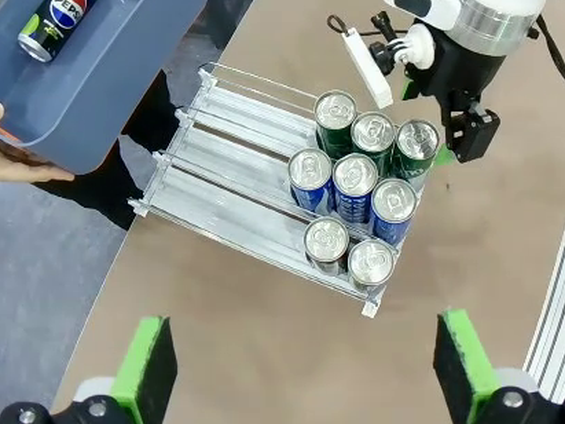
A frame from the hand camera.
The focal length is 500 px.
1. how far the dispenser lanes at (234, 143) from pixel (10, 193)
147.3 centimeters
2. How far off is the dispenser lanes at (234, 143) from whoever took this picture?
73.0 centimeters
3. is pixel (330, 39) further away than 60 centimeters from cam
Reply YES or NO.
YES
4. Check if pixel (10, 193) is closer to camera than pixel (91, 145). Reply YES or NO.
NO
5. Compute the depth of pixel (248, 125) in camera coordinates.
73.6 centimeters
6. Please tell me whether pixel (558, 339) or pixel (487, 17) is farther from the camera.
pixel (558, 339)
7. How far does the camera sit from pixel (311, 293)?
66.6 centimeters
